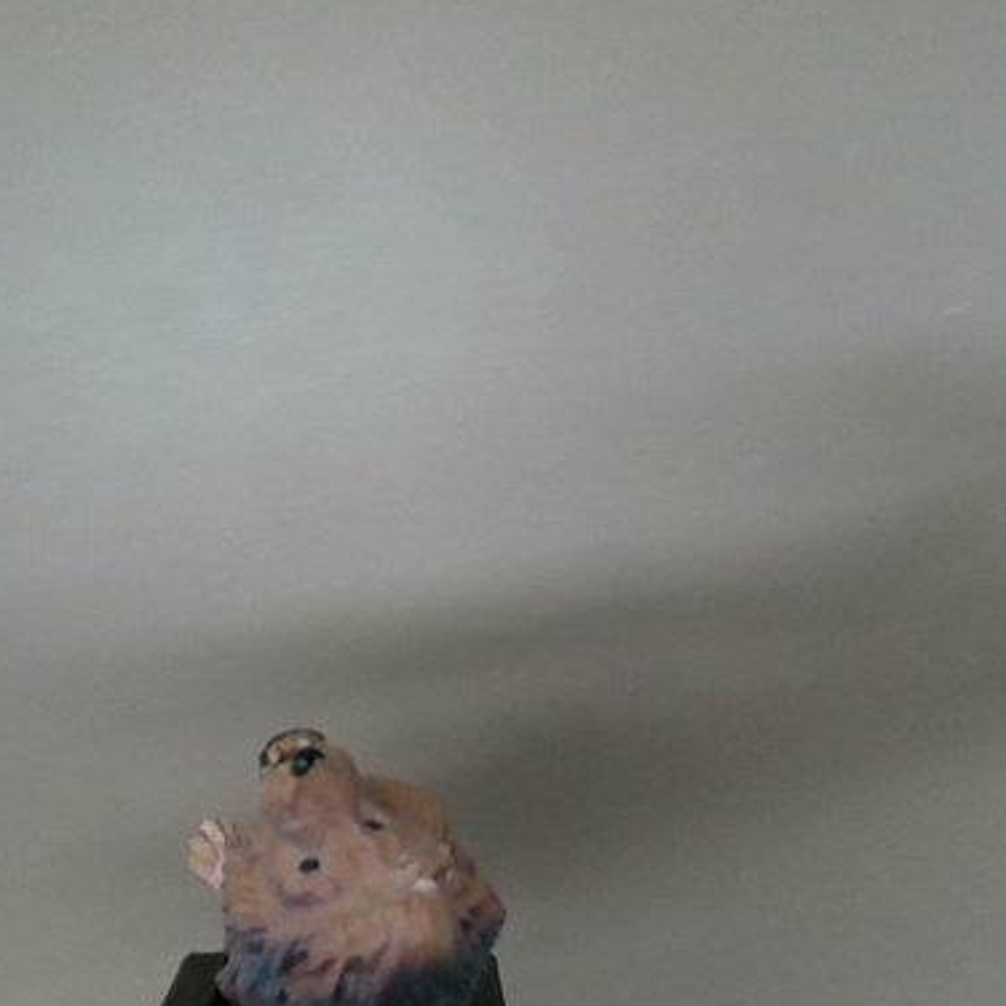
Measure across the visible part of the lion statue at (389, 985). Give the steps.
Actual size ≈ 3.3 cm
Opposite edges: (228, 1001), (486, 977)
Apparent size = √((486 − 228)² + (1001 − 977)²) = 259 px
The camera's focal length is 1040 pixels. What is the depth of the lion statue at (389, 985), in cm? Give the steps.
Distance from the camera = focal length × actual size ÷ apparent size = 1040 × 3.3 ÷ 259 = 13.3 cm
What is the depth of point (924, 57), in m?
0.346
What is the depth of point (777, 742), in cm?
38.2
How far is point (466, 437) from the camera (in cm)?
36.3
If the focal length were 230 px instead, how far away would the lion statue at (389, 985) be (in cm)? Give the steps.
Distance from the camera = focal length × actual size ÷ apparent size = 230 × 3.3 ÷ 259 = 2.9 cm
